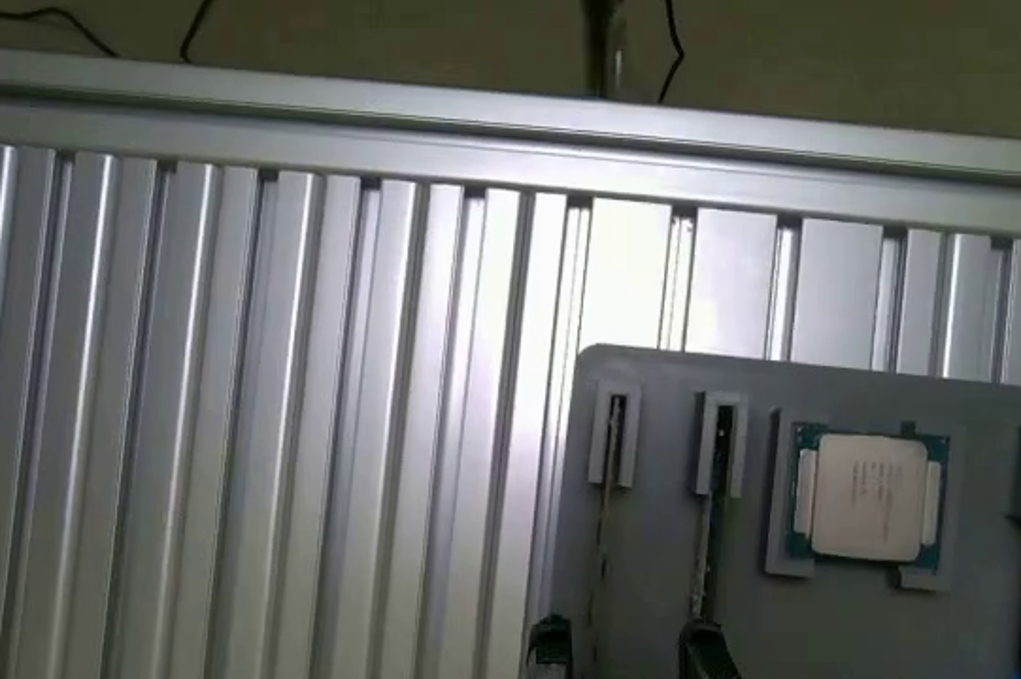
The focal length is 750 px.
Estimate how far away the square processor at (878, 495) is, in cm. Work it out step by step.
Physical span ≈ 5.2 cm
Edge pixels: (790, 489), (943, 501)
Apparent span = √((943 - 790)² + (501 - 489)²) = 153 px
Distance = focal length × physical span / apparent span = 750 × 5.2 / 153 = 25.5 cm
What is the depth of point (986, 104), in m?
1.073
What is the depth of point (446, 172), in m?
0.282
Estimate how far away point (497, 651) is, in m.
0.278
